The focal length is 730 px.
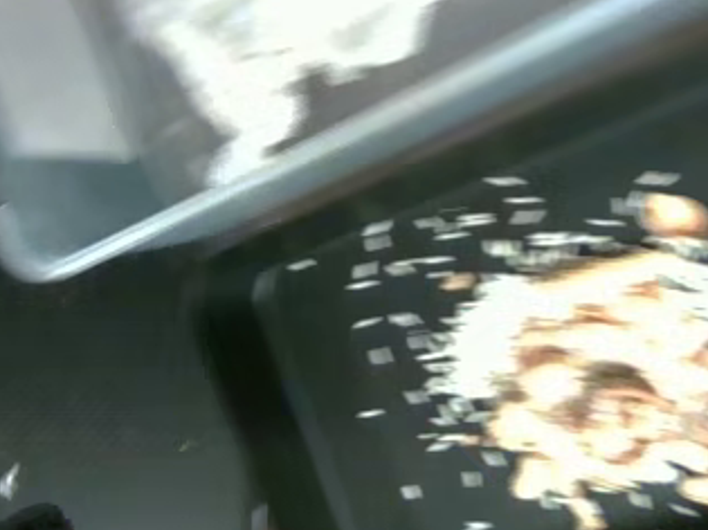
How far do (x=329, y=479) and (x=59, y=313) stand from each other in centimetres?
16.1

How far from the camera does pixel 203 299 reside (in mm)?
304

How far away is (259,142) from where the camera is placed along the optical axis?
0.986 ft

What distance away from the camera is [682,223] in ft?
0.866

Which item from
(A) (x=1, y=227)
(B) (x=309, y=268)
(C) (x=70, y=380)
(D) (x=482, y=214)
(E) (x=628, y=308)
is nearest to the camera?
(A) (x=1, y=227)

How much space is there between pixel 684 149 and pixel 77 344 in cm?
29.4

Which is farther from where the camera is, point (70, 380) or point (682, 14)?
point (70, 380)

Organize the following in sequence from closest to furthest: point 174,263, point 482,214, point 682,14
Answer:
point 682,14 → point 482,214 → point 174,263

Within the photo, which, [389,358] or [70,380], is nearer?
[389,358]

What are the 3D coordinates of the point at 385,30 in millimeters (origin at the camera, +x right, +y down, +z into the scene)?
(13, -91, 283)

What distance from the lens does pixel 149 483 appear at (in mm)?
363

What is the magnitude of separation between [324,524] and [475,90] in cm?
20.5

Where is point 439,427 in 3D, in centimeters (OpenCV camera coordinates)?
(3.7, 6.9, 30.6)

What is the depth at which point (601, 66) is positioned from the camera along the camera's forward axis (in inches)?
9.83

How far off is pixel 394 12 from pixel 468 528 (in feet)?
0.699

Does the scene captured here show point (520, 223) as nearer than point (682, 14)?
No

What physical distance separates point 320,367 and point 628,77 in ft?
0.572

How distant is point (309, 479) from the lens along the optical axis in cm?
32.4

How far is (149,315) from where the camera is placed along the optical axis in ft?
1.167

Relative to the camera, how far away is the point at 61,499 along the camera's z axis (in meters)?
0.385

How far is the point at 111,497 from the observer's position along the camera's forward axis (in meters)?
0.372

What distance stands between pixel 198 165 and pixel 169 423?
12.4 cm

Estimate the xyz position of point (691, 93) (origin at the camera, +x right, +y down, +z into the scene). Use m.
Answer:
(0.125, -0.064, 0.260)
